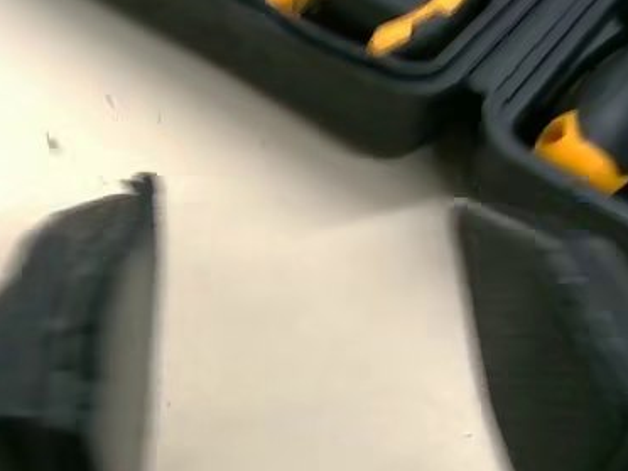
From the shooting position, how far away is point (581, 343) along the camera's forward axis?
0.06m

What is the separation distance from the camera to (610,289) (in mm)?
69

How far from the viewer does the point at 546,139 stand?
182 millimetres

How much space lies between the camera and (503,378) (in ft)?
0.28

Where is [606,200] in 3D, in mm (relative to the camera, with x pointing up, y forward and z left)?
(8, 163, -70)

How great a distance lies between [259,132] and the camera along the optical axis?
199mm

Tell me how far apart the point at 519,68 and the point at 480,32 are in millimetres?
15

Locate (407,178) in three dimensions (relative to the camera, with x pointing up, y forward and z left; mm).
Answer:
(16, 190, -26)

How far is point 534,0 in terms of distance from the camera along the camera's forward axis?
20.0 cm

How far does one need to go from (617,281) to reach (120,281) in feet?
0.17

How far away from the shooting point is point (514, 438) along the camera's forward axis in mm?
80

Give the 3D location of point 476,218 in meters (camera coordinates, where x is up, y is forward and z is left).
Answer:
(0.002, 0.096, -0.023)

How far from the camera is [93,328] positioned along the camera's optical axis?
0.194 ft

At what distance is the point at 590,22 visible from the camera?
20.0 centimetres
